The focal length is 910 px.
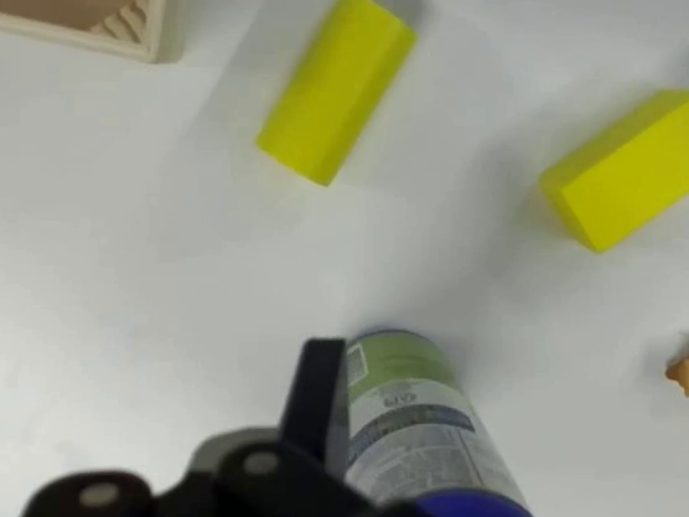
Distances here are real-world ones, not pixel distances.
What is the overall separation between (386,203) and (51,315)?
0.403 feet

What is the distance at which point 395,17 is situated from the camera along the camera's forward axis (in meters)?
0.286

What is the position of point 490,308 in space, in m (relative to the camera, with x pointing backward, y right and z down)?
(-0.336, 0.055, 0.019)

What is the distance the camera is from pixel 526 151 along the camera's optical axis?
12.74 inches

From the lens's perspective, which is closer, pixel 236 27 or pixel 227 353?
pixel 236 27

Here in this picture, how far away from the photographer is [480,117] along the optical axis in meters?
0.320

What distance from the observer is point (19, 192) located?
31.7 centimetres

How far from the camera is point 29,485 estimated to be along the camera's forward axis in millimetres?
340

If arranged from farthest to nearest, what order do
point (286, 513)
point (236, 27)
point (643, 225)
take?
point (643, 225)
point (236, 27)
point (286, 513)

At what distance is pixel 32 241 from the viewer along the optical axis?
32.0cm

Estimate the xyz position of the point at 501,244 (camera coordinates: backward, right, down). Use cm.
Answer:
(-33.0, 5.8, -0.5)

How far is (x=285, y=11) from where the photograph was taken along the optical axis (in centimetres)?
30.8

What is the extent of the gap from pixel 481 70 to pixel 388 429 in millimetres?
137

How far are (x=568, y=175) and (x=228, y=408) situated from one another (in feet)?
0.487

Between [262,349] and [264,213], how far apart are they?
0.050 meters

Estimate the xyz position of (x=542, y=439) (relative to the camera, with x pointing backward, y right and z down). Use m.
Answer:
(-0.349, 0.077, 0.071)

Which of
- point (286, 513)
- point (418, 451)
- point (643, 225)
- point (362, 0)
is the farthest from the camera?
point (643, 225)

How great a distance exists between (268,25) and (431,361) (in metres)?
0.126

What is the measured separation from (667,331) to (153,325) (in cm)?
19.3

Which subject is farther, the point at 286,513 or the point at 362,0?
the point at 362,0

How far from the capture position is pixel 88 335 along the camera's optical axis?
12.94 inches

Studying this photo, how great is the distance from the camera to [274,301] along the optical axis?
1.083ft
